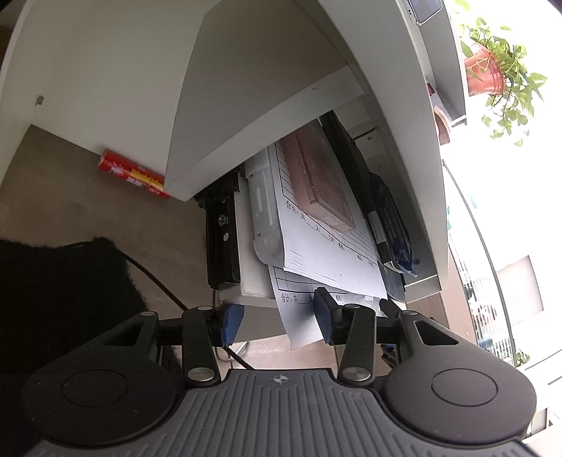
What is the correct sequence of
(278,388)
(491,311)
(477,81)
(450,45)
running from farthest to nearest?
(491,311), (477,81), (450,45), (278,388)

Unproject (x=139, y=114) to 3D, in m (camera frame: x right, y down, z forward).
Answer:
(-0.402, -0.348, 0.614)

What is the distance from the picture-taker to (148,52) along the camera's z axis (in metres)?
0.46

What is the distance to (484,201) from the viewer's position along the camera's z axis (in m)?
1.33

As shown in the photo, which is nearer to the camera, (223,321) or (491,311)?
(223,321)

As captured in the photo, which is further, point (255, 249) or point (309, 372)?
point (255, 249)

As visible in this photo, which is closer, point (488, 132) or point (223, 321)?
point (223, 321)

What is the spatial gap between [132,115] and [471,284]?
1.82 meters

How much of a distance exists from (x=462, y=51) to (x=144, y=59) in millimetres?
784

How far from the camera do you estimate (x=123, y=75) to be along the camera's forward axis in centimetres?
48.8

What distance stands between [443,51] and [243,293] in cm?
71.4

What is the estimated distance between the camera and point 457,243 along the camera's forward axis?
4.454ft

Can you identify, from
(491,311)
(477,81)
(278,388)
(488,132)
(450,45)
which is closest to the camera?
(278,388)

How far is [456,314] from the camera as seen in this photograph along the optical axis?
1.25m

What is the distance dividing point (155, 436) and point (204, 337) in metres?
0.04

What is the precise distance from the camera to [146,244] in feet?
2.55

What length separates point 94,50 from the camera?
1.279 ft

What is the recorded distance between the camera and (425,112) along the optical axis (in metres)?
0.06

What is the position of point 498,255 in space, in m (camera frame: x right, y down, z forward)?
(1.373, 0.120, 1.228)

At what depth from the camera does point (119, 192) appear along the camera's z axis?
74.7 centimetres

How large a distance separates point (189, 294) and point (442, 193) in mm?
868

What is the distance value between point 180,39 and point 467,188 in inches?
69.43

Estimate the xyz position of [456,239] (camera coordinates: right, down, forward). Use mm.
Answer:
(1091, 16, 1366)
